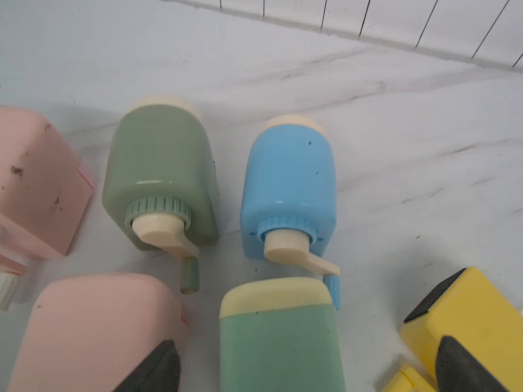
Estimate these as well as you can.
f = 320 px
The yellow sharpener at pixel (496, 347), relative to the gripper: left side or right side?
right
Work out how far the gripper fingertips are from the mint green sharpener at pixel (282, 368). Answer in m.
0.041
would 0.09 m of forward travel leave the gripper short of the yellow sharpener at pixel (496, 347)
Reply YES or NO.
NO
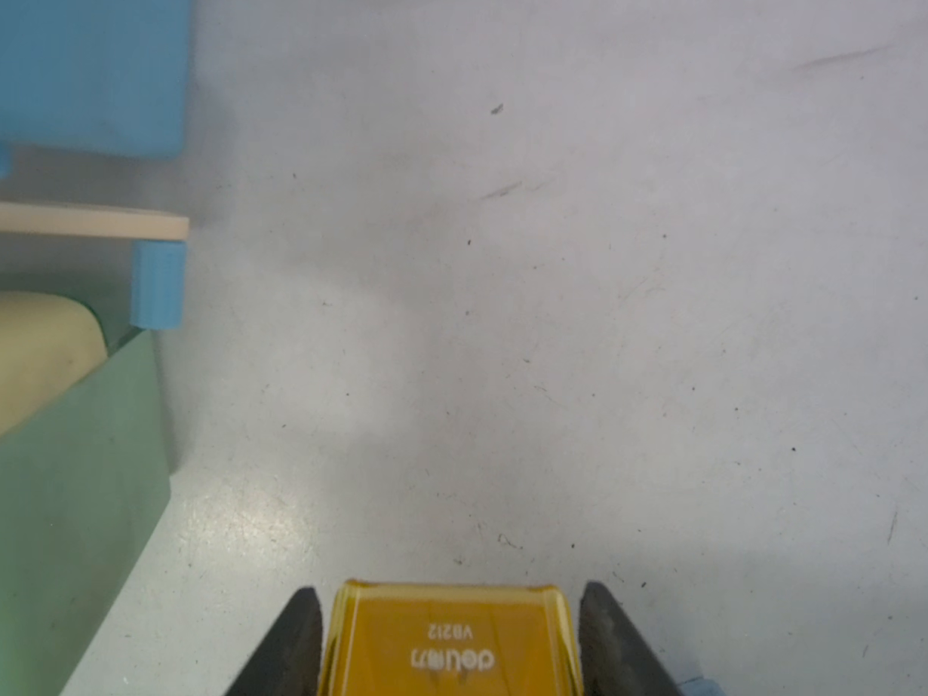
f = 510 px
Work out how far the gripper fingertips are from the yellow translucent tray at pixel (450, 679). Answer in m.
0.022
